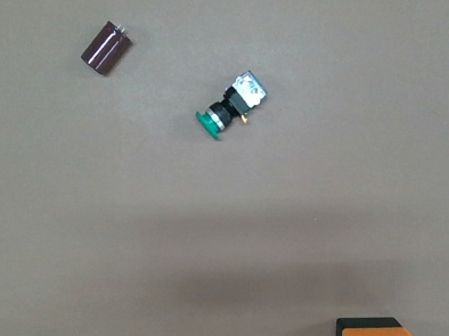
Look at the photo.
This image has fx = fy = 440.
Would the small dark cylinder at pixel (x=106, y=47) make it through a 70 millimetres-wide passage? yep
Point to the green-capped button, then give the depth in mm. (x=233, y=105), 490 millimetres
